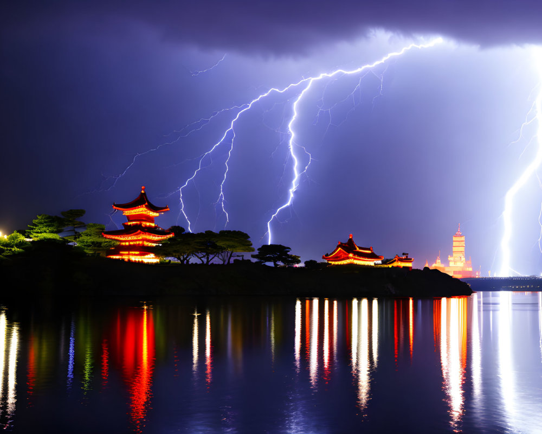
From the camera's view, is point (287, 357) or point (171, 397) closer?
point (171, 397)

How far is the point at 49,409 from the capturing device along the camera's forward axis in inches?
421

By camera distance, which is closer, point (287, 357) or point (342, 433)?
point (342, 433)

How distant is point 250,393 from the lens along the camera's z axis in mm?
12758

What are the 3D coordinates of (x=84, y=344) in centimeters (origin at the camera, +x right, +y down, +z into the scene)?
(-682, 466, 1922)

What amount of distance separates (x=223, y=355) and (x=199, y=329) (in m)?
6.96

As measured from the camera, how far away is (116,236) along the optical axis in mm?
67312

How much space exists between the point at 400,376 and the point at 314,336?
28.3 feet

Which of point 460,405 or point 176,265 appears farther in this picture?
point 176,265

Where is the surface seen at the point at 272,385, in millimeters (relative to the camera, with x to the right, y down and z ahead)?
(35, 4363, 13648)

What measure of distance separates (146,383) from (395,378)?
679 centimetres

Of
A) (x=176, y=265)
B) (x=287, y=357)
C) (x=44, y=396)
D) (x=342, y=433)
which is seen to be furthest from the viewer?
(x=176, y=265)

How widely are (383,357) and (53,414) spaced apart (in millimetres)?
11570

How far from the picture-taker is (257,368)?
1599 cm

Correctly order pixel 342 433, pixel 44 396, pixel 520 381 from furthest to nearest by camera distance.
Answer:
pixel 520 381, pixel 44 396, pixel 342 433

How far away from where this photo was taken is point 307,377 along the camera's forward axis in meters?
14.6

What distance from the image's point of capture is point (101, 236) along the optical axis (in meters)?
68.4

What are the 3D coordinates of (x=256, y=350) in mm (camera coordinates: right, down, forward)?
(-545, 4882, 19234)

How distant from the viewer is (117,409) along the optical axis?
10859 millimetres

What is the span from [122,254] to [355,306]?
32.6 m

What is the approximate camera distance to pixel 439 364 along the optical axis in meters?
17.3

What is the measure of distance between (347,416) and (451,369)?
7177 mm

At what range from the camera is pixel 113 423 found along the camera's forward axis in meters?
9.86
